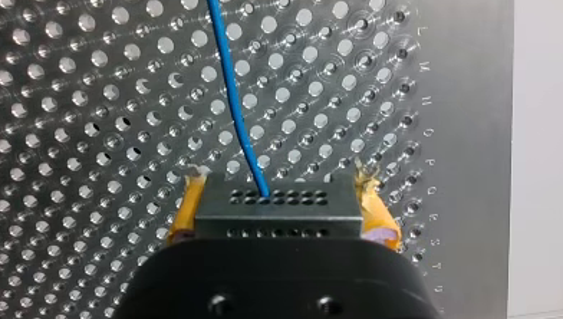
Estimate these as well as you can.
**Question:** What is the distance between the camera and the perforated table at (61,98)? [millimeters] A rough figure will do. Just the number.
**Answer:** 263

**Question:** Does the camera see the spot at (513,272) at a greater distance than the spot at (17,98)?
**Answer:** yes

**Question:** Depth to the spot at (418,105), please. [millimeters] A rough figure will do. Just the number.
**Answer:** 281

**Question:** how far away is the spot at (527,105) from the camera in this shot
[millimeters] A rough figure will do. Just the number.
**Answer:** 298

